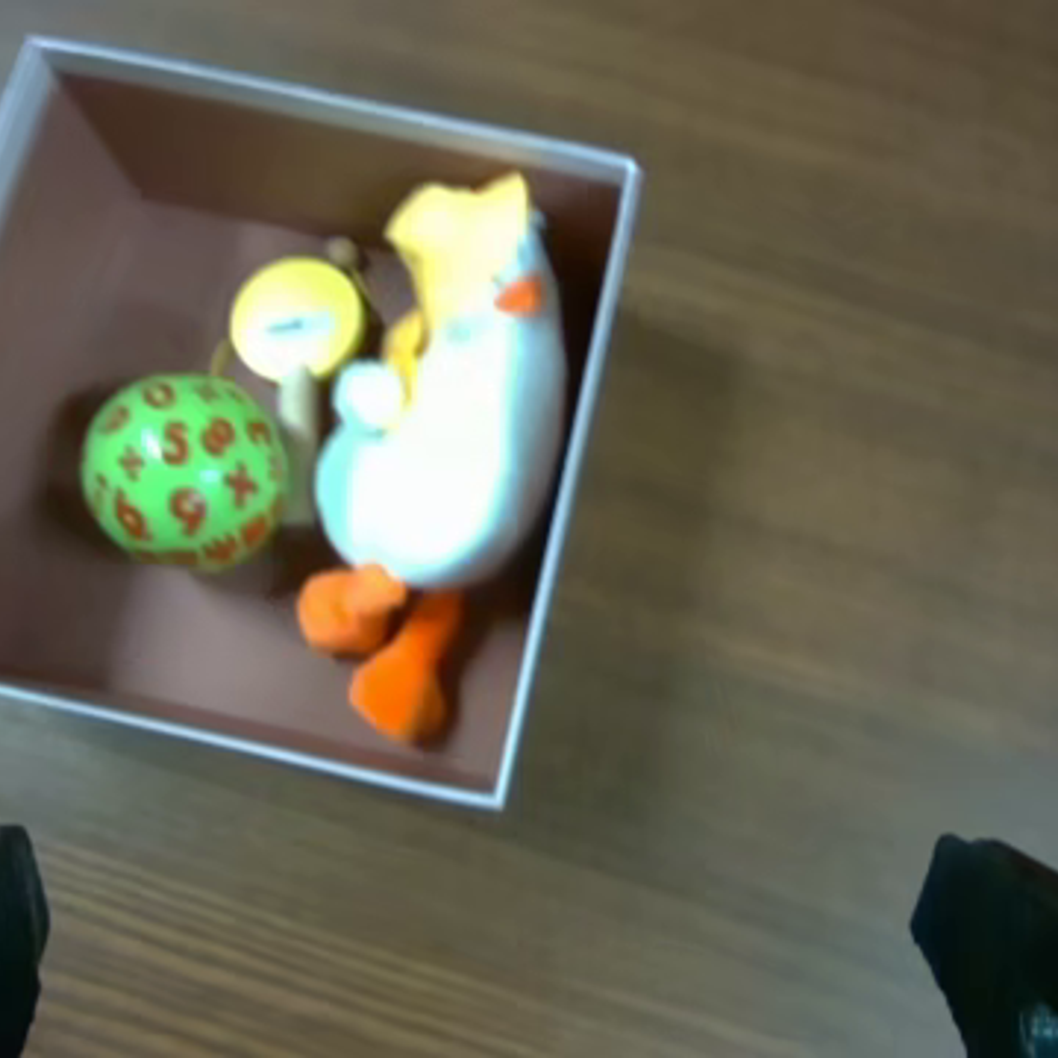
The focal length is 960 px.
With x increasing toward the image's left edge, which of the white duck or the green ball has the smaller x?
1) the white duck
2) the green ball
1
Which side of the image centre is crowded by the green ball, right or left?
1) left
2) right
1
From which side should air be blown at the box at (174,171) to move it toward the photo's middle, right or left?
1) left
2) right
1
